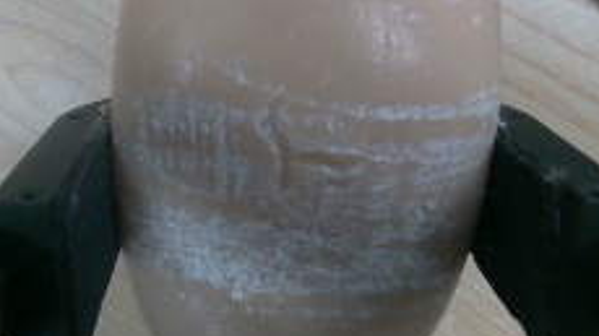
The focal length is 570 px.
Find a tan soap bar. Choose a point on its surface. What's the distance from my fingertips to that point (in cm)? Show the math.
Where the fingertips would meet: pixel (301, 155), depth ≈ 11.2 cm
Tan soap bar: pixel (306, 102), depth ≈ 6.8 cm
Forward = object depth − fingertip depth = 6.8 − 11.2 = -4.4 cm
Right of the fingertips ≈ -0.3 cm
Down from the fingertips ≈ -0.9 cm
Straight-line distance = √(forward² + right² + down²) = √((-4.4)² + (-0.3)² + (-0.9)²) = 4.5 cm
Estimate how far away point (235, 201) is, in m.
0.073
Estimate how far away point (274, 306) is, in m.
0.078
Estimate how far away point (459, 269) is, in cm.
8.6
